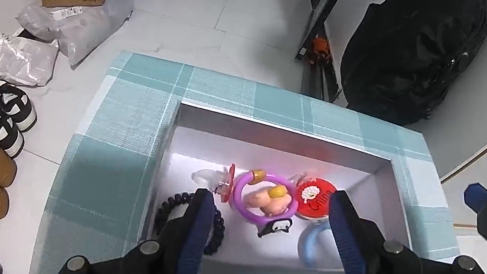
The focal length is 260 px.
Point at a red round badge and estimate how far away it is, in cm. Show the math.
Location: (314, 197)
Edges: (316, 178), (316, 218)
Size in the image = 218 - 178 = 40 px
Actual size ~ 3.3 cm
Distance from the camera = focal length * actual size / size in the image = 260 * 3.3 / 40 = 21.4 cm
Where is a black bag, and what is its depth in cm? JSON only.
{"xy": [419, 38], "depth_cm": 40.0}
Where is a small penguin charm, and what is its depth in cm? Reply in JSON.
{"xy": [276, 228], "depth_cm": 18.5}
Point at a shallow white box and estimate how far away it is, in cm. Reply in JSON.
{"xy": [283, 137], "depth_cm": 19.1}
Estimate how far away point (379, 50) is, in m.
0.499
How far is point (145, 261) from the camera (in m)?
0.066
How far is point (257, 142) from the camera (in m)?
0.196
